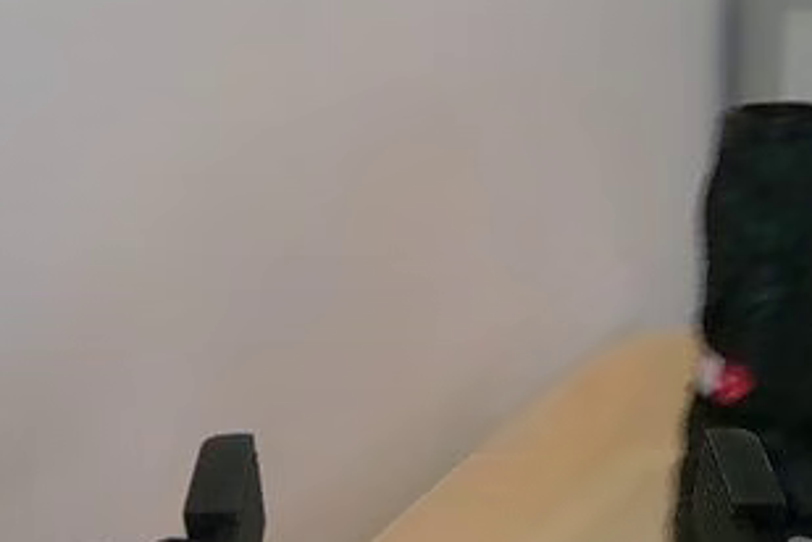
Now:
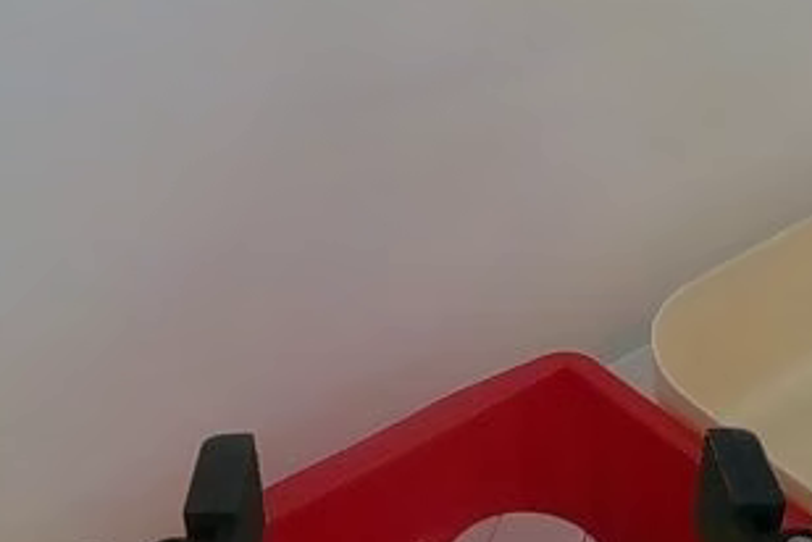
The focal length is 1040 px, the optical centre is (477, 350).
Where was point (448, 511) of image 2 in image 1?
out of view
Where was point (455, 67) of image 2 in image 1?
out of view
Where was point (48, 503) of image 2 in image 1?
out of view
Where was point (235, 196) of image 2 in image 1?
out of view
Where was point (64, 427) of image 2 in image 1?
out of view
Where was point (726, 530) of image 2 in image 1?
on the gripper
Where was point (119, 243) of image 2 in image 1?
out of view
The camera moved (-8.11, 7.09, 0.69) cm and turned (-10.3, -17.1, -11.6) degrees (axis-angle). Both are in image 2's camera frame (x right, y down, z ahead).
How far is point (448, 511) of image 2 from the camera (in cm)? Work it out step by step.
Same point in image 1: out of view, so can't triangulate
Depth ≈ 38.3 cm
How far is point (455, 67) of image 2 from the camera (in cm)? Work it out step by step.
Same point in image 1: out of view, so can't triangulate
Depth ≈ 36.9 cm
